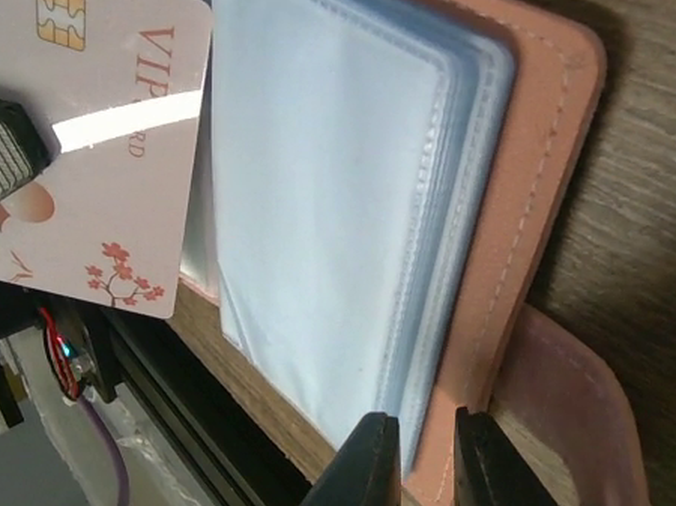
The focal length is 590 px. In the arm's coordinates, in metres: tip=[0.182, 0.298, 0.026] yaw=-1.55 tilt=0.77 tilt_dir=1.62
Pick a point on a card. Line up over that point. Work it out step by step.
Card: at (60, 33)
Where the gripper would land: (467, 414)
Offset right in the image ≈ -0.080 m
Offset up in the image ≈ 0.060 m
Image right, in the arm's axes = (cos(yaw), sin(yaw)) = (cos(-1.55), sin(-1.55)) = (0.021, -1.000)
Image up, in the arm's axes = (-sin(yaw), cos(yaw)) = (1.000, 0.021)
Move = offset right × image right + offset up × image up = -0.080 × (0.021, -1.000) + 0.060 × (1.000, 0.021) = (0.058, 0.081) m
Target = tip + move = (0.182, 0.298) + (0.058, 0.081) = (0.240, 0.379) m
Distance to move = √(0.058² + 0.081²) = 0.100 m
Lined up already (within 0.02 m)? 0.100 ≥ 0.02, so no
